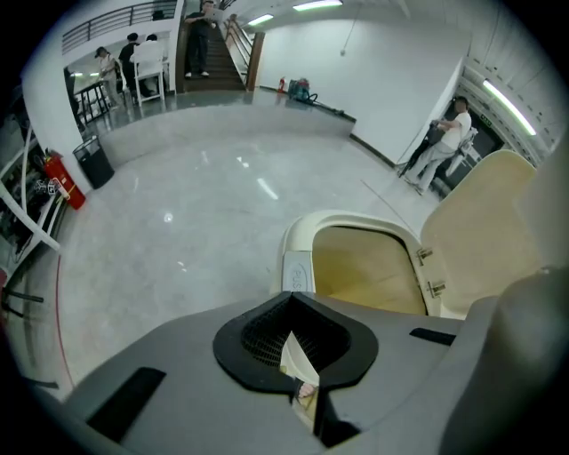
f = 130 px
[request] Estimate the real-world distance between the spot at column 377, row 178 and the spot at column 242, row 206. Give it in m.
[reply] About 1.507 m apart.
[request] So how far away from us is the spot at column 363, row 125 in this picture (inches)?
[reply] 76.5 in.
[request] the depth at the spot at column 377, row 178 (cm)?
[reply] The depth is 134.4 cm.
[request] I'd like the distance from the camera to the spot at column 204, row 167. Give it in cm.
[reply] 73.2 cm from the camera.
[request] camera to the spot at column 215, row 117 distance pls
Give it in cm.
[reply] Somewhere near 87.8 cm.
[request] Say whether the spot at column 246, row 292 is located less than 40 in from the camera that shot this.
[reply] yes
